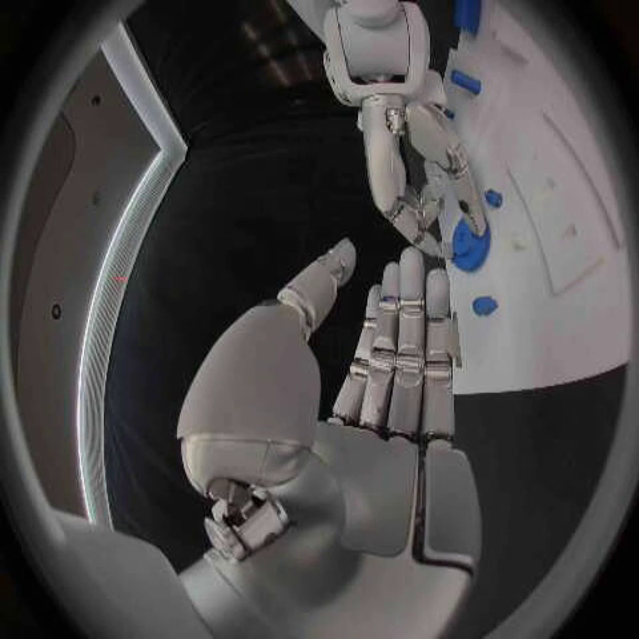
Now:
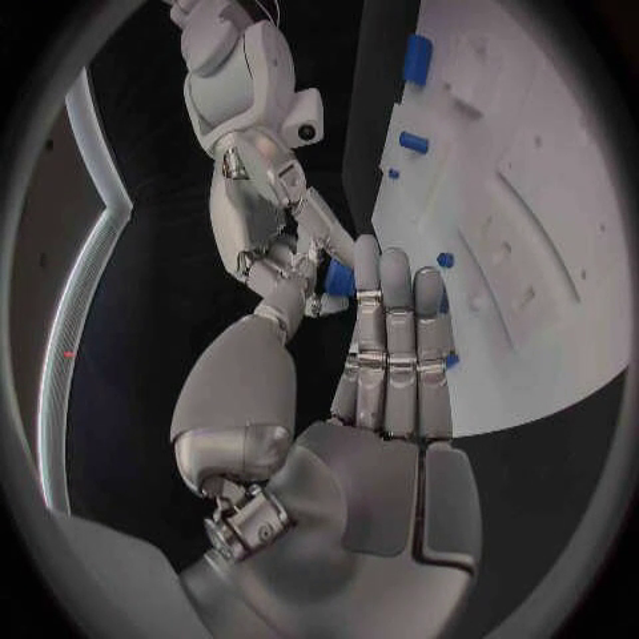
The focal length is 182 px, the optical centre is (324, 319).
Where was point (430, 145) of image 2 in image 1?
[482, 87]
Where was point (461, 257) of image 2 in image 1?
[508, 195]
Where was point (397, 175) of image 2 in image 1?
[452, 115]
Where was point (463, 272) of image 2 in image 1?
[510, 210]
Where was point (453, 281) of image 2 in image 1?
[500, 218]
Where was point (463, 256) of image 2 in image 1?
[511, 193]
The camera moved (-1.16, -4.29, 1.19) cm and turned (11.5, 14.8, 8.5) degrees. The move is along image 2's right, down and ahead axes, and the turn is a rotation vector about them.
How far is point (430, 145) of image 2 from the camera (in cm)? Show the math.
Match in image 1: (482, 87)
Lens distortion: too large to triangulate
Depth ≈ 15.6 cm
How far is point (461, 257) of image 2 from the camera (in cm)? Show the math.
Match in image 1: (508, 195)
Lens distortion: too large to triangulate
Depth ≈ 15.8 cm
